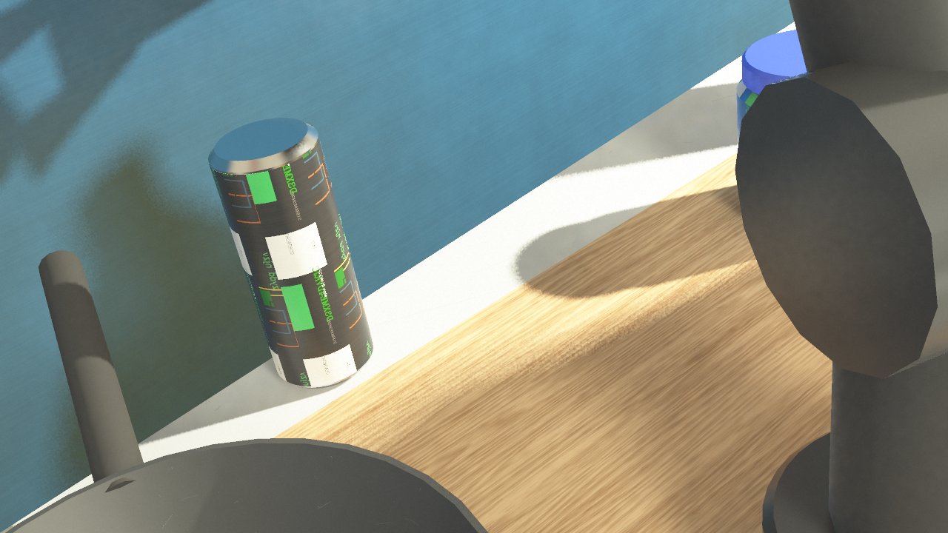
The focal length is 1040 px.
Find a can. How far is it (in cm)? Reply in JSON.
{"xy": [293, 250], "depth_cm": 49.5}
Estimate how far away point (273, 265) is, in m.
0.499
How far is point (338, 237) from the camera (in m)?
0.512
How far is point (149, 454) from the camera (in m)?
0.520
